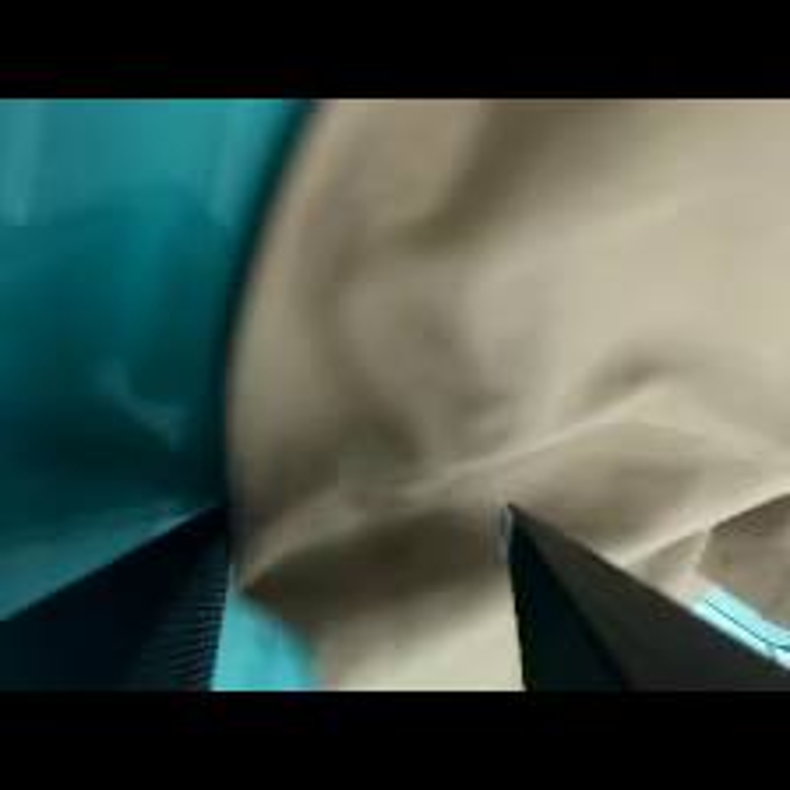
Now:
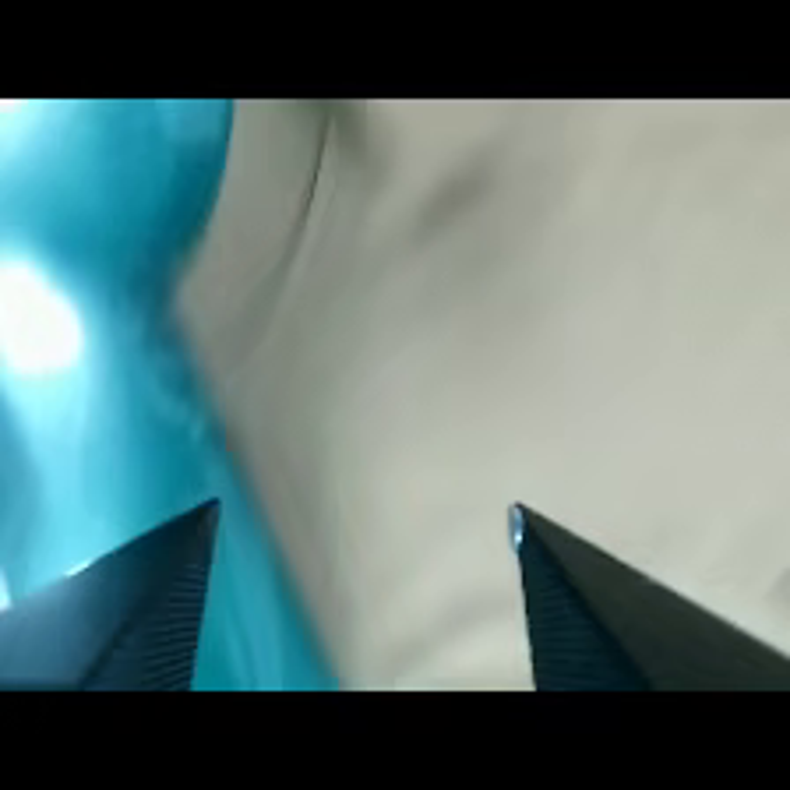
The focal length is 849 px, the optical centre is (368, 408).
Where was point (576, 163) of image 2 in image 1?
out of view
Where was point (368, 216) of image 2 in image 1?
out of view
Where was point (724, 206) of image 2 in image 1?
out of view
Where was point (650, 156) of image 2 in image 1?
out of view
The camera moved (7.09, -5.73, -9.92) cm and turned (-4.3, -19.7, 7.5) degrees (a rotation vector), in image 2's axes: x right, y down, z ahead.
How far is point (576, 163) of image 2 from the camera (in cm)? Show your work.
Match in image 1: out of view, so can't triangulate
Depth by eye ~ 26.6 cm
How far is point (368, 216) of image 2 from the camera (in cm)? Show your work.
Match in image 1: out of view, so can't triangulate
Depth by eye ~ 25.4 cm
